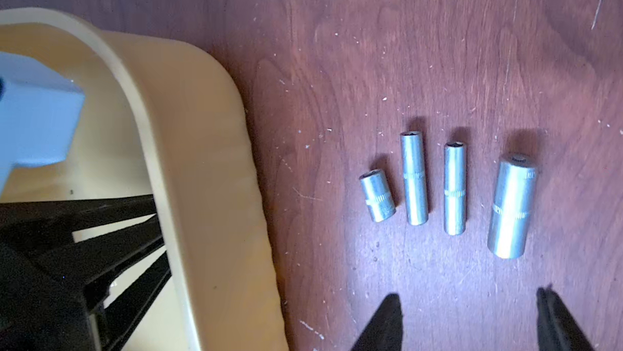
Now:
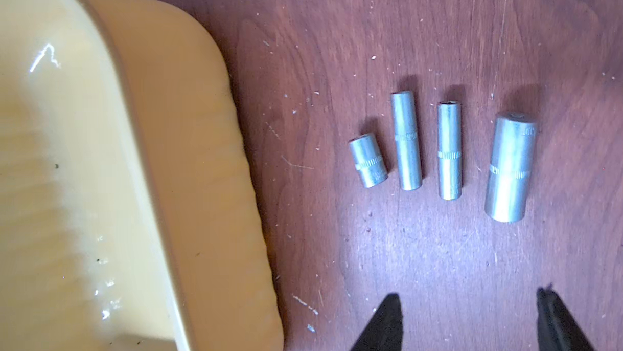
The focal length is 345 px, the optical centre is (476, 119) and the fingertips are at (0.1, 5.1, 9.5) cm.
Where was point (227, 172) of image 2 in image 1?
[242, 201]
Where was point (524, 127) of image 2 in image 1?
[525, 172]
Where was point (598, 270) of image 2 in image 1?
[592, 302]
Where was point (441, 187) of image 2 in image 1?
[446, 222]
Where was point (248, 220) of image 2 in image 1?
[260, 249]
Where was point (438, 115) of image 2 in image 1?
[444, 155]
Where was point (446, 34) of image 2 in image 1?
[453, 80]
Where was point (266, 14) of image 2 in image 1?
[283, 55]
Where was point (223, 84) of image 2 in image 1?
[239, 119]
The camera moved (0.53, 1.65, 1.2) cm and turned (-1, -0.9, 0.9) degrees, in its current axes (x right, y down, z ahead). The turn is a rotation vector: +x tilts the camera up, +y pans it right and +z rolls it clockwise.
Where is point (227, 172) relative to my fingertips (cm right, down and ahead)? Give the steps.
Match in image 1: (242, 201)
Lens distortion: small
With the camera's turn undone = (242, 201) rotated by (1, 0.9, -0.9) degrees = (252, 197)
Disparity in x = 252 - 227 = 25 px
Pixels from centre = 252 - 476 = -224 px
Depth = (focal length * move right - pixels from centre * move ahead) / disparity = (345 * 0.53 - (-224) * 1.2) / 25 = (182.85 - (-268.8)) / 25 = 451.65 / 25 = 18.1 cm
Right of the camera ≈ -13.1 cm
Down from the camera ≈ 2.6 cm
Offset = (right, down, depth) - fingertips = (-13.1, 2.6, 18.1) - (0.1, 5.1, 9.5) = (-13.2, -2.5, 8.6) cm
Would the fingertips close on that exact spot? no
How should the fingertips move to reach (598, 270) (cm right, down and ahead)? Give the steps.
Match in image 1: (592, 302)
Lens distortion: small, but non-square pixels can throw off triangulation
Depth ≈ 17.4 cm
Right of the camera ≈ 6.1 cm
Down from the camera ≈ 7.1 cm
Offset = (right, down, depth) - fingertips = (6.1, 7.1, 17.4) - (0.1, 5.1, 9.5) = (6.0, 2.0, 7.9) cm
Would the fingertips close on that exact spot? no
